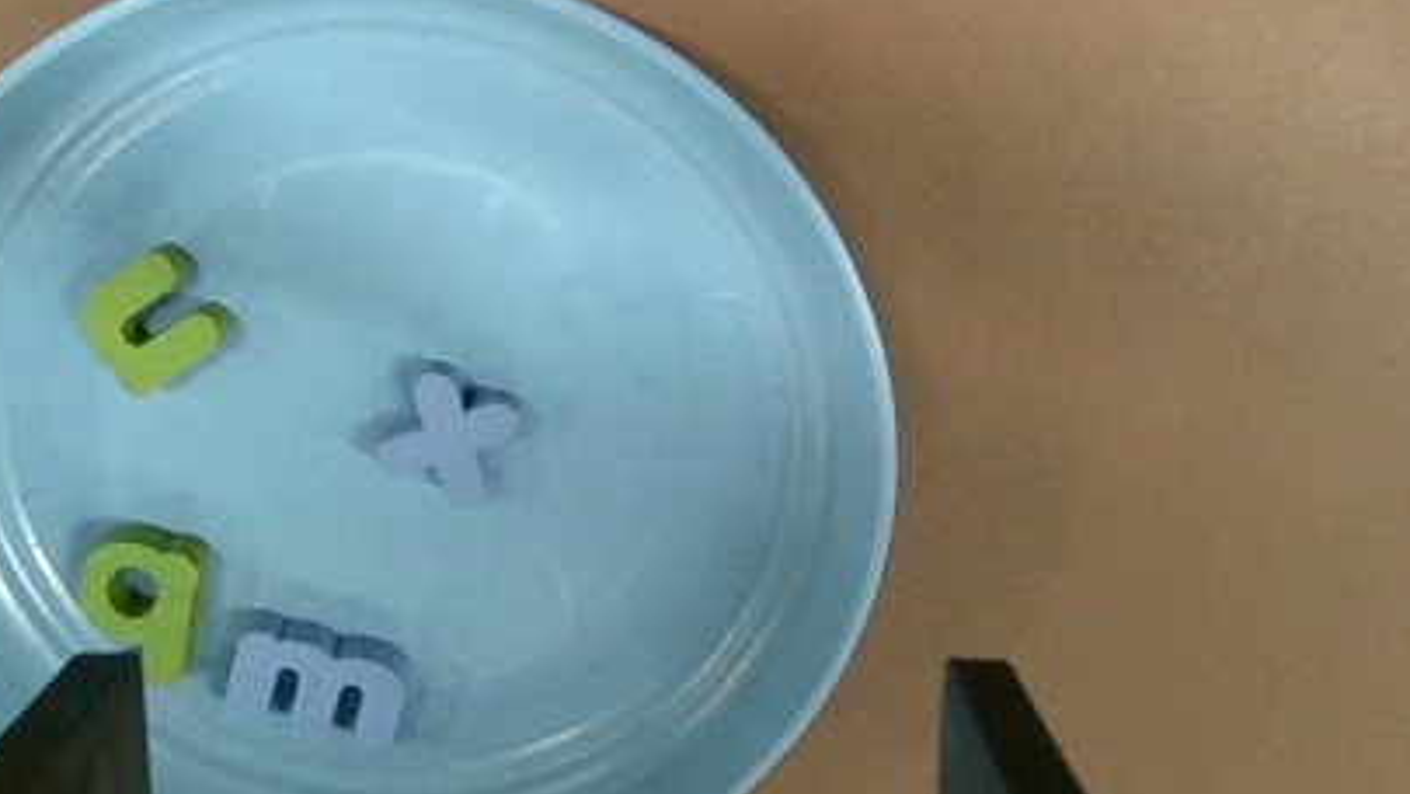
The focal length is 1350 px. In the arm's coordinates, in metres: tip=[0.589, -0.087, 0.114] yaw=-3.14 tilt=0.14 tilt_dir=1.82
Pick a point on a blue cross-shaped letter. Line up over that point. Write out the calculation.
Blue cross-shaped letter: at (457, 433)
Where the gripper would land: (556, 400)
Gap right in the image: about -0.020 m
Gap up in the image: about -0.005 m
Image right, in the arm's axes = (cos(yaw), sin(yaw)) = (cos(-3.14), sin(-3.14)) = (-1.000, -0.002)
Image up, in the arm's axes = (-sin(yaw), cos(yaw)) = (0.002, -1.000)
Move = gap right * image right + gap up * image up = -0.020 * (-1.000, -0.002) + (-0.005) * (0.002, -1.000) = (0.020, 0.005) m
New position = tip + move = (0.589, -0.087) + (0.020, 0.005) = (0.609, -0.082) m
Distance to move = sqrt(0.020^2 + 0.005^2) = 0.021 m
Lined up to begin with (within 0.02 m)? 0.021 >= 0.02, so no
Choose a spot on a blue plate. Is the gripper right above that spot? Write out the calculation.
Blue plate: at (419, 165)
Where the gripper would land: (556, 400)
Gap right in the image: about -0.025 m
Gap up in the image: about 0.049 m
Image right, in the arm's axes = (cos(yaw), sin(yaw)) = (cos(-3.14), sin(-3.14)) = (-1.000, -0.002)
Image up, in the arm's axes = (-sin(yaw), cos(yaw)) = (0.002, -1.000)
Move = gap right * image right + gap up * image up = -0.025 * (-1.000, -0.002) + 0.049 * (0.002, -1.000) = (0.025, -0.049) m
New position = tip + move = (0.589, -0.087) + (0.025, -0.049) = (0.614, -0.136) m
Distance to move = sqrt(0.025^2 + (-0.049)^2) = 0.055 m
Lined up (within 0.02 m)? 0.055 >= 0.02, so no
